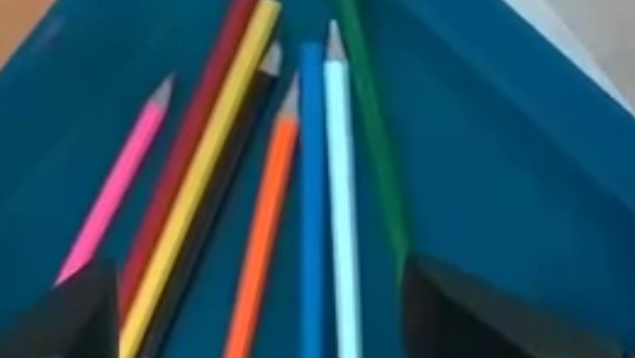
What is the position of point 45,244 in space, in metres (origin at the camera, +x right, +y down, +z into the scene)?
(-0.095, 0.023, 0.265)

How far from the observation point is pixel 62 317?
0.269ft

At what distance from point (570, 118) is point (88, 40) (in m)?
0.138

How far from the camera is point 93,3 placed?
209mm

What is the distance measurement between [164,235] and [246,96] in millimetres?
53

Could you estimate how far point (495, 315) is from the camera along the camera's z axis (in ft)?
0.291

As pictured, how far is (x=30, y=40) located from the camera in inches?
7.63

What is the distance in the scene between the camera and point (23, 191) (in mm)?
263

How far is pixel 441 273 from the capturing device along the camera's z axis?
10.2 centimetres

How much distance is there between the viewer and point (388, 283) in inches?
10.10

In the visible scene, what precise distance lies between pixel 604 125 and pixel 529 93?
0.132ft

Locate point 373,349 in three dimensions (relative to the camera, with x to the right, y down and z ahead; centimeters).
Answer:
(1.6, 5.4, 25.9)

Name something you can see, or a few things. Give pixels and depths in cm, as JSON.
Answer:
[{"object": "blue tray", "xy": [548, 196], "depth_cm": 25.2}]

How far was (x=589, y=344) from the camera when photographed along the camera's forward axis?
0.083 m

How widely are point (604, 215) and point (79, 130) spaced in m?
0.167
